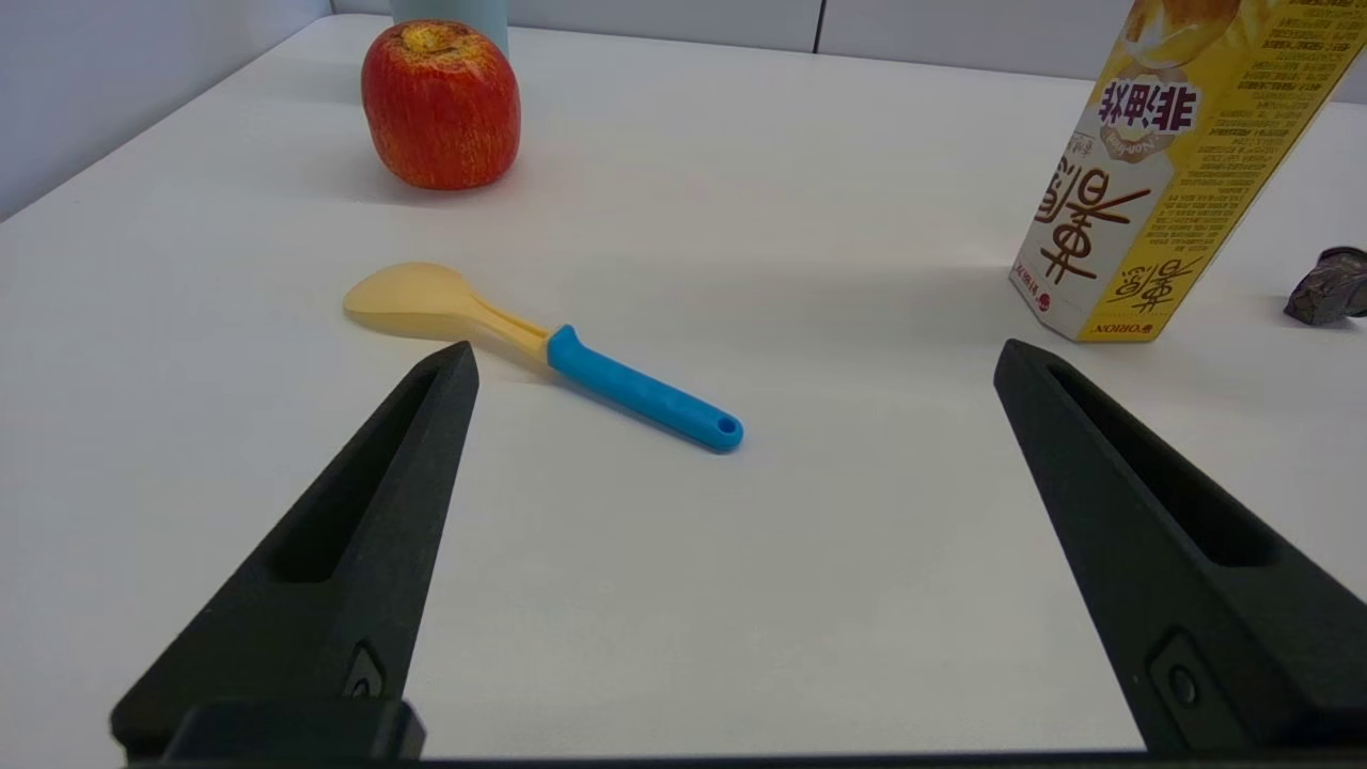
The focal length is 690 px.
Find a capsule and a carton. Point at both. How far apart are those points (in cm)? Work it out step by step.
Capsule: at (1328, 287), depth ≈ 31.7 cm
Carton: at (1165, 170), depth ≈ 25.2 cm
Difference in the image plane ≈ 12.5 cm
Depth difference = 31.7 - 25.2 = 6.5 cm
Straight-line distance = √(difference in the image plane² + depth difference²) = √(12.5² + 6.5²) = 14.1 cm
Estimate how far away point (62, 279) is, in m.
0.286
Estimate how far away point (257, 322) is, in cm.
27.4
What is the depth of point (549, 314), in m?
0.291
